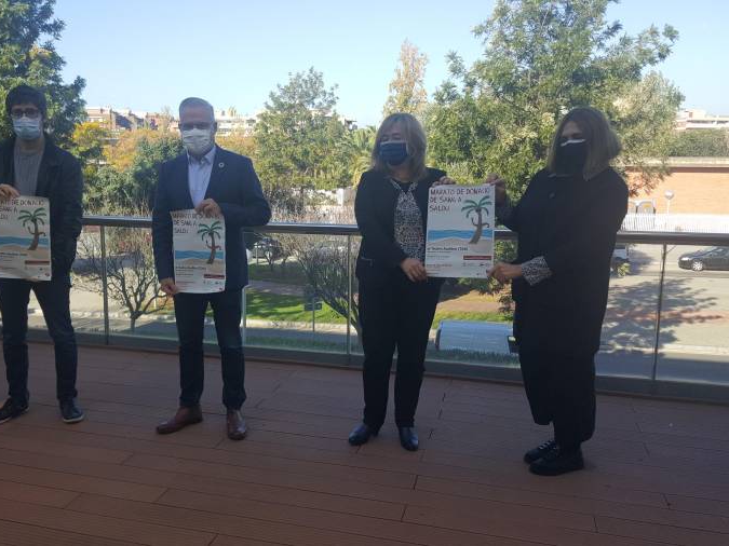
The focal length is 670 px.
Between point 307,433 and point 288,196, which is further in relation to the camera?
point 288,196

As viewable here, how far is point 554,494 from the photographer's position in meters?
2.95

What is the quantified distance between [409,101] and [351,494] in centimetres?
4747

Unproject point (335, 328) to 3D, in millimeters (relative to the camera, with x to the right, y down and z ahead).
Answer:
(-211, 397, 4798)

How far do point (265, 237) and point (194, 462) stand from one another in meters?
1.95

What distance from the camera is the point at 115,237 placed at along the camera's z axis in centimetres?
501

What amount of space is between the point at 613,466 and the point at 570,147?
151 cm

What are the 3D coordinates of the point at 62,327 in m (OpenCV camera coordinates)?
(-1.64, 0.30, 3.55)

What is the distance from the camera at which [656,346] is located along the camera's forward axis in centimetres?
430

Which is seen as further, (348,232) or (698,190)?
(698,190)

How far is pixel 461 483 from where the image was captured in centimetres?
301

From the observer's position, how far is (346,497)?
283 centimetres

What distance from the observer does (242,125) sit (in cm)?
4951

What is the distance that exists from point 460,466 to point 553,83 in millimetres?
18573

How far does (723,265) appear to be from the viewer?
416 centimetres

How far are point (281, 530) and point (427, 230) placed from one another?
151 centimetres

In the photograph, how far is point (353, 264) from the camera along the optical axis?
464 cm

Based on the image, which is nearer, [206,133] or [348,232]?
[206,133]

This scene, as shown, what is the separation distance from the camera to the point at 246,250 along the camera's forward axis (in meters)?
3.77

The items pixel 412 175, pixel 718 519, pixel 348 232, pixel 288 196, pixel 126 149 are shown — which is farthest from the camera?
pixel 126 149

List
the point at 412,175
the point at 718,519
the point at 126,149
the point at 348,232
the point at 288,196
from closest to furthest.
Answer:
1. the point at 718,519
2. the point at 412,175
3. the point at 348,232
4. the point at 288,196
5. the point at 126,149

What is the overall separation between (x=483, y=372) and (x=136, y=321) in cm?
259

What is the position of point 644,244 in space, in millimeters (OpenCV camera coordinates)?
(1650, -169, 4114)
